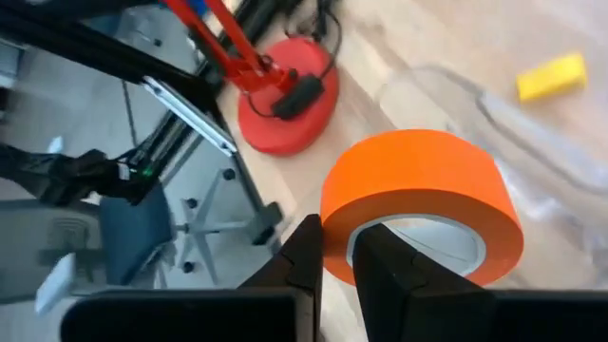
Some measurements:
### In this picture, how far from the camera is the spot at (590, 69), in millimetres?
216 millimetres

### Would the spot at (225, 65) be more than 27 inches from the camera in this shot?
No

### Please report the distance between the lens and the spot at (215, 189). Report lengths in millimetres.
1782 millimetres

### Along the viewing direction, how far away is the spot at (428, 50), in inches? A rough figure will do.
11 inches

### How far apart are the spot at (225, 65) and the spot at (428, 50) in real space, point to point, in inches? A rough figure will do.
8 inches

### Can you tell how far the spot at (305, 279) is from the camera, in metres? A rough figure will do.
0.06 metres

